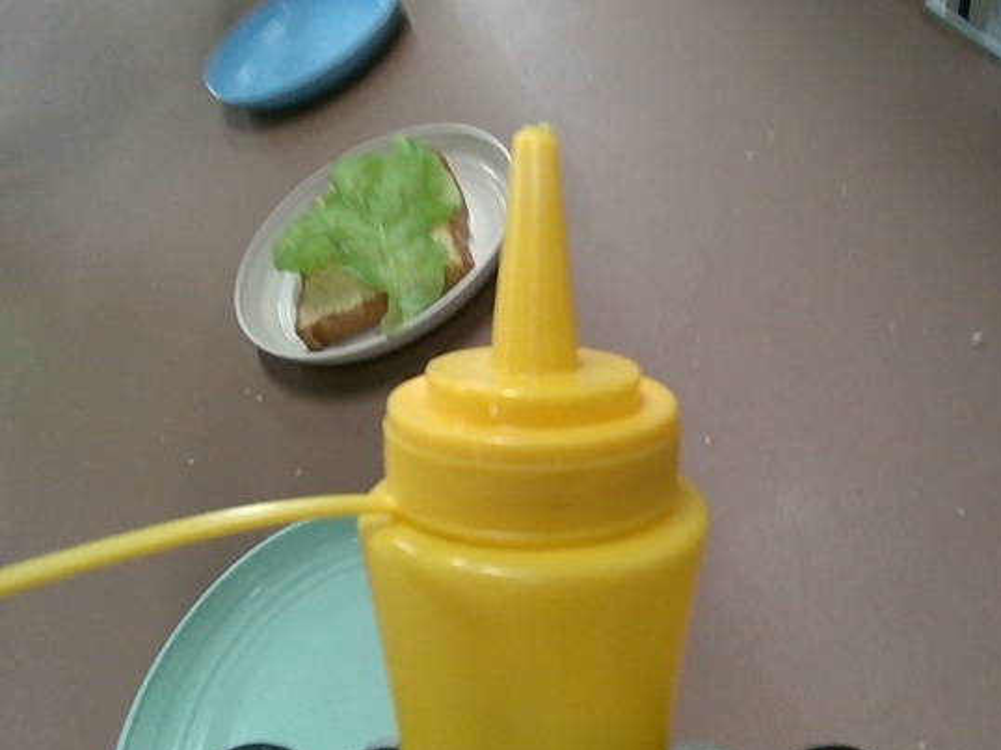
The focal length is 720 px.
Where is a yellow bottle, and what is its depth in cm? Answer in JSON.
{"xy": [531, 566], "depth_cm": 7.4}
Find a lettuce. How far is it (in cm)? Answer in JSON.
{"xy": [374, 222], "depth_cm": 42.7}
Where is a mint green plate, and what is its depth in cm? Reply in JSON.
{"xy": [274, 661], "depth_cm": 32.6}
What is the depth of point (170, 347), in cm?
49.7
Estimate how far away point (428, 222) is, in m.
0.428
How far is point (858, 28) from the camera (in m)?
0.452
